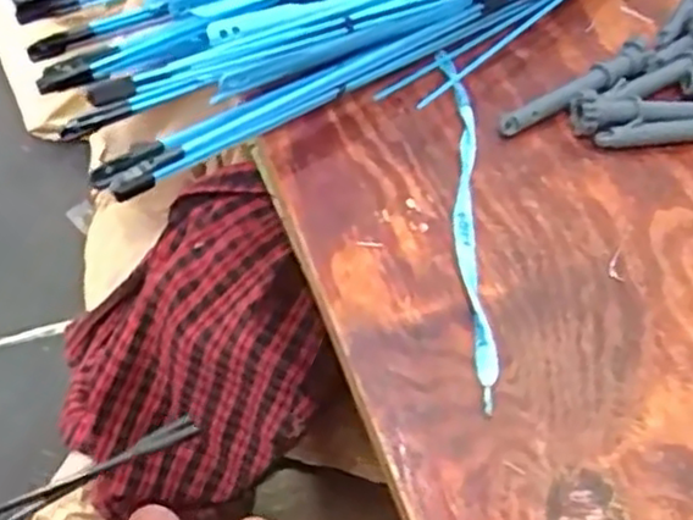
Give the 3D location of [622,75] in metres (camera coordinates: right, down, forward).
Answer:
(0.142, -0.095, 0.415)

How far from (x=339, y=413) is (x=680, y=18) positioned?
39.2 cm

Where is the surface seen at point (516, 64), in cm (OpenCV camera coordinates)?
(9.3, -10.7, 44.0)

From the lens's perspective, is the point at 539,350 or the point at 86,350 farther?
the point at 86,350

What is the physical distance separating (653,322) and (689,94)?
0.145 m

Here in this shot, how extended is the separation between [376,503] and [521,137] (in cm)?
55.8

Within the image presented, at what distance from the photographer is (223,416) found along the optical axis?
0.679 metres

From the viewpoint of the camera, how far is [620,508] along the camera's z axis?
28.1cm

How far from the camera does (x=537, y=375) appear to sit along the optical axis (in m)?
0.312

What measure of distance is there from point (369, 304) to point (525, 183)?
10.4 centimetres

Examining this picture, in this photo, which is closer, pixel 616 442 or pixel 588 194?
pixel 616 442

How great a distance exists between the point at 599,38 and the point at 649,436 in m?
0.256

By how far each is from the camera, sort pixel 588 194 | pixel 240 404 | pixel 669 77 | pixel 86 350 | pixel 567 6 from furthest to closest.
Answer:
1. pixel 86 350
2. pixel 240 404
3. pixel 567 6
4. pixel 669 77
5. pixel 588 194

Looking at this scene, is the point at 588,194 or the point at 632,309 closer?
the point at 632,309

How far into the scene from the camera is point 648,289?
34.4 centimetres

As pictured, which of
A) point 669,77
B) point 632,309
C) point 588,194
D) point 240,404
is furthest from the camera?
point 240,404

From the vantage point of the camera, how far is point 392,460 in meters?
0.289

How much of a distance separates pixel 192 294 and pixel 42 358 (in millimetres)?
620

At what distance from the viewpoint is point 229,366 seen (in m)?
0.640

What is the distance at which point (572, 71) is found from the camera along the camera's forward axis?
1.423 feet

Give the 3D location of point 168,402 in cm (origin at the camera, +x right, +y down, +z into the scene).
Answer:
(-15.1, 12.1, 69.9)

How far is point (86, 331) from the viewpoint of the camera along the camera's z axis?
924 mm

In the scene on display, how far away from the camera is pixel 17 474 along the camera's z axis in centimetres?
112.2
